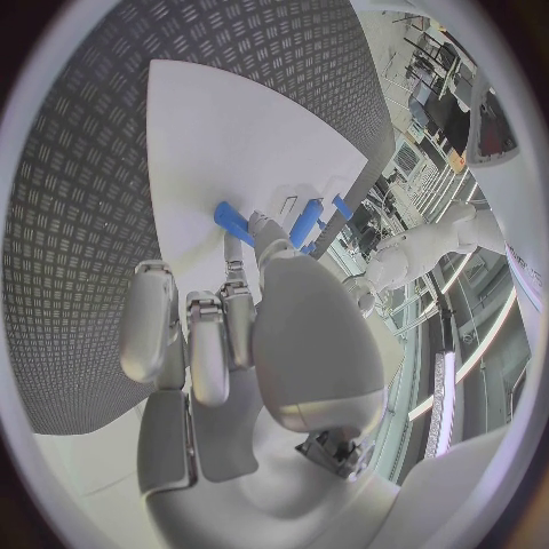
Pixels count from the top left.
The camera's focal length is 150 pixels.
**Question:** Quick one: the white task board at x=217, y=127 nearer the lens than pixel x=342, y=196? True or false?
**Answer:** true

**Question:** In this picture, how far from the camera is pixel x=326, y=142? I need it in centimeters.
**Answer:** Around 14.2 centimeters.

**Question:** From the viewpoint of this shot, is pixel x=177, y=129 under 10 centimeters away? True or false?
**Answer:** true

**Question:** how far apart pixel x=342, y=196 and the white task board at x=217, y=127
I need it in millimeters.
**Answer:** Around 313 millimeters, point to point.

